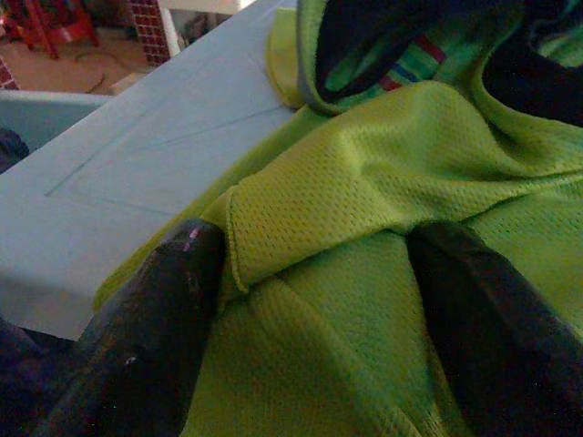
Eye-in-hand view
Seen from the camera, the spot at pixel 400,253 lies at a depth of 3.5 inches.
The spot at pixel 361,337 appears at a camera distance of 3.0 inches.
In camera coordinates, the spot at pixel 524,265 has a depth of 3.7 inches.
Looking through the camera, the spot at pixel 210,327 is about 3.4 inches away.
